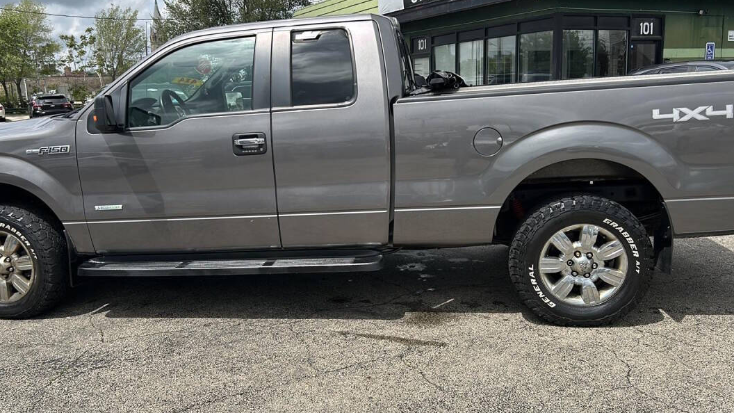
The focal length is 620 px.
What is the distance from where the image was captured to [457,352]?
378cm

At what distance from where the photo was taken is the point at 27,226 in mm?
4261

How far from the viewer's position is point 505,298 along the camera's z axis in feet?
15.5

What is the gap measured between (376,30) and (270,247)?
5.34 feet

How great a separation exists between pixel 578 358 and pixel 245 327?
7.00 feet

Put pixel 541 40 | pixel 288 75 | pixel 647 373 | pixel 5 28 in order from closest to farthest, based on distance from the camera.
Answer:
pixel 647 373, pixel 288 75, pixel 541 40, pixel 5 28

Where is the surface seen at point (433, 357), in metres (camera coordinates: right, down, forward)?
(0.39, 0.89, 3.71)

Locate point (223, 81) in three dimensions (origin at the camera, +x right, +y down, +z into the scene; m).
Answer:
(-0.97, -0.84, 4.15)

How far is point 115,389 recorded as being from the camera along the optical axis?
11.2 feet

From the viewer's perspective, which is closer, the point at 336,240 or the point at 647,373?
the point at 647,373

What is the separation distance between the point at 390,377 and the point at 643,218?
221cm

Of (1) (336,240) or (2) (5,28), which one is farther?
(2) (5,28)

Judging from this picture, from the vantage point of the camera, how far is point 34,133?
4.22 metres

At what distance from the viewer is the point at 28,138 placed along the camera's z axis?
4196 millimetres

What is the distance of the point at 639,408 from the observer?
310 centimetres

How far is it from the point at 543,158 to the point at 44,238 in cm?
340

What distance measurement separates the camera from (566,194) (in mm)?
4159

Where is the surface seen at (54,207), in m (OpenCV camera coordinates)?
(-2.15, 0.01, 4.23)

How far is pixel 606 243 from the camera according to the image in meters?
4.02

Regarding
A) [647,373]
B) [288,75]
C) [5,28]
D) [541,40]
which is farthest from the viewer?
[5,28]

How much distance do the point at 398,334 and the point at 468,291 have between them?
1004 millimetres

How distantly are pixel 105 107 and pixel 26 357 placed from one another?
1649 mm
